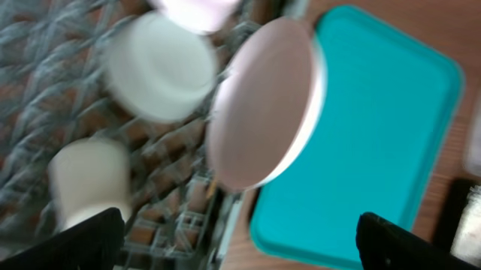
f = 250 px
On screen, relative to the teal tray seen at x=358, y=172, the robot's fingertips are lower.
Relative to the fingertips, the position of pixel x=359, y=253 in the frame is lower.
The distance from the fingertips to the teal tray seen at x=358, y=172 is 15.3 inches.
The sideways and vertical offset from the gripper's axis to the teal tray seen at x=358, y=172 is 8.0 inches right and 6.8 inches down.
